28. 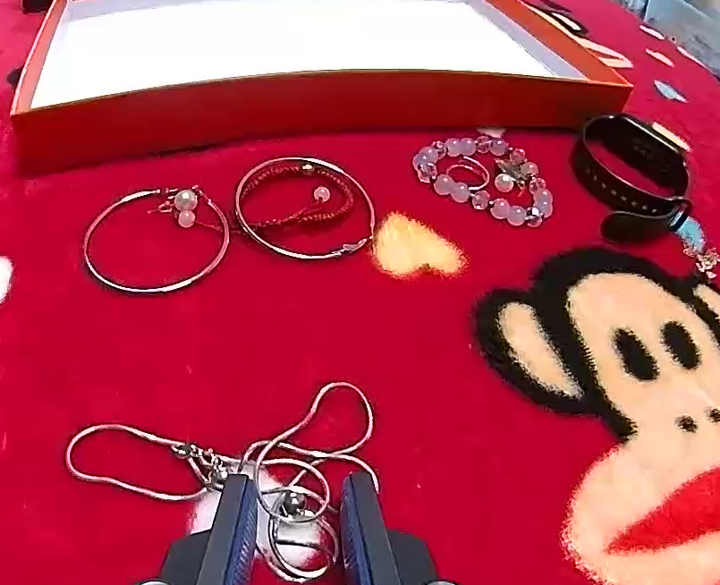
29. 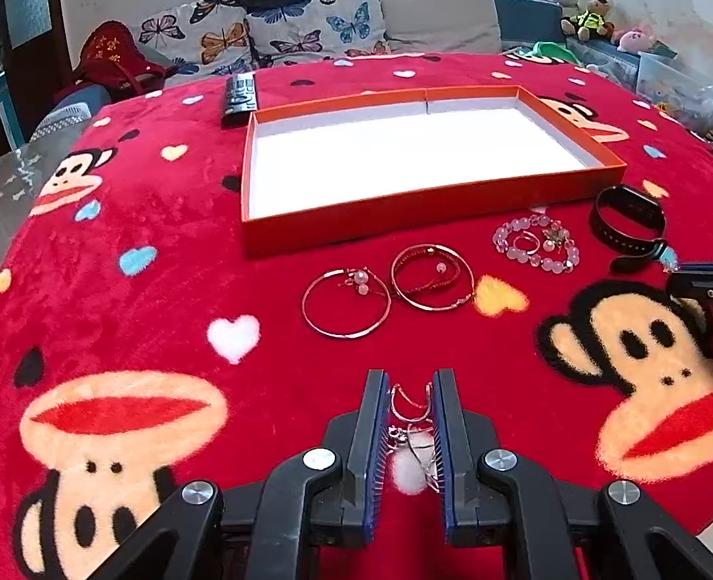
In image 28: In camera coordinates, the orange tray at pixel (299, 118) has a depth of 226mm.
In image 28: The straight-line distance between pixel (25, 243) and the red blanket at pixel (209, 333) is 80mm.
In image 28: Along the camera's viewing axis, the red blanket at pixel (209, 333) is 156mm out.
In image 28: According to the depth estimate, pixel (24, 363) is 138mm from the camera.
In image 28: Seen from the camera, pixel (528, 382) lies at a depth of 164mm.
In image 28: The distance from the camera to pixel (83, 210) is 184mm.
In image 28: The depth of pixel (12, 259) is 163mm.
